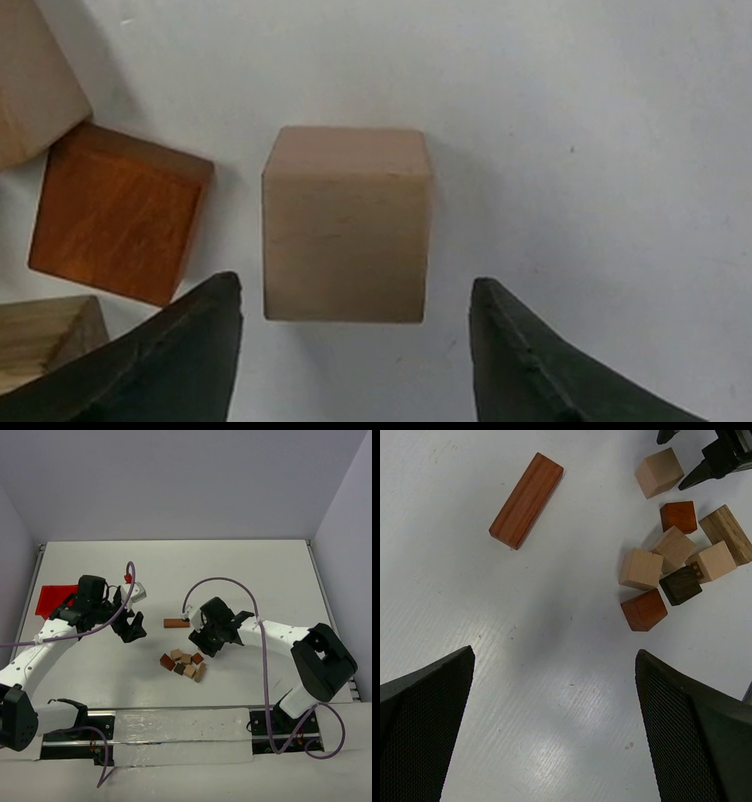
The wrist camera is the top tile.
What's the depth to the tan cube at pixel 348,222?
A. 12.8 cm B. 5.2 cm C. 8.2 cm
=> A. 12.8 cm
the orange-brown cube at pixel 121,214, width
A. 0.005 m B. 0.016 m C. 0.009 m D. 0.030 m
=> D. 0.030 m
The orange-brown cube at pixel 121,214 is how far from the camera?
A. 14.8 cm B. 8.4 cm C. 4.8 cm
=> A. 14.8 cm
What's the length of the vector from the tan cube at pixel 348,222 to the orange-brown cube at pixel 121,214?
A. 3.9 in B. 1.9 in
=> B. 1.9 in
